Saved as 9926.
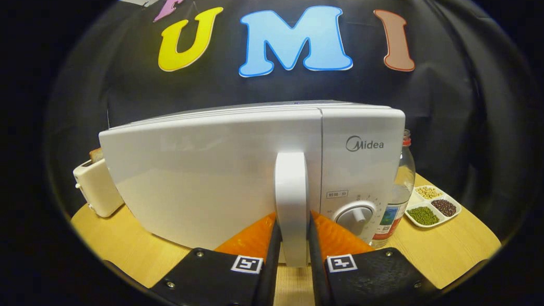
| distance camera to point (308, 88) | 46cm |
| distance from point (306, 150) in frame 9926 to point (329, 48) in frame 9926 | 47cm |
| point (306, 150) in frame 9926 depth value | 11cm |
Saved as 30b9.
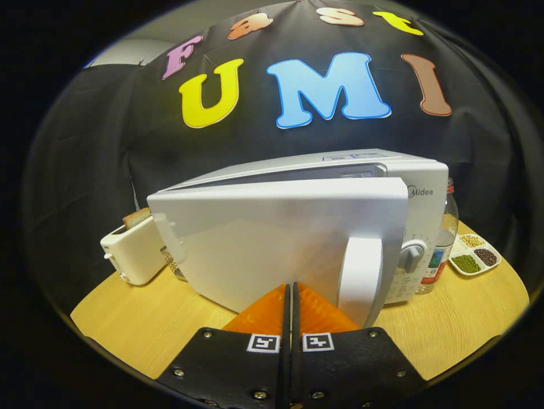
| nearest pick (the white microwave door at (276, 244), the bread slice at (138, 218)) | the white microwave door |
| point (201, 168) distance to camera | 67cm |
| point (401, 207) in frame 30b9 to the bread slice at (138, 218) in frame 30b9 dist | 57cm |
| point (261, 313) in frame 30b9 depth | 9cm |
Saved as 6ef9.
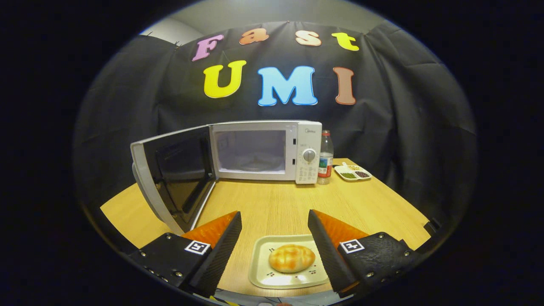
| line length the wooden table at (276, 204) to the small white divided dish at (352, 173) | 38cm |
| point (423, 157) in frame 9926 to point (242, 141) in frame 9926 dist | 64cm |
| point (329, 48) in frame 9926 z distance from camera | 40cm |
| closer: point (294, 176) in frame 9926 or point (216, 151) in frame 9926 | point (294, 176) in frame 9926 |
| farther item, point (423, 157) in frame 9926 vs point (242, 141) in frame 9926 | point (423, 157) in frame 9926 |
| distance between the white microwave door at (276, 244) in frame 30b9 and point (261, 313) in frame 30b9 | 6cm |
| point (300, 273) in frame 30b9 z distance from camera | 14cm |
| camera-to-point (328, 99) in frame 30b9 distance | 45cm |
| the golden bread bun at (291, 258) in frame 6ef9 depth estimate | 16cm |
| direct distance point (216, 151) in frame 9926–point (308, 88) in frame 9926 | 43cm |
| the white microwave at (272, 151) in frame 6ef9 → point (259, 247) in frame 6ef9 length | 35cm |
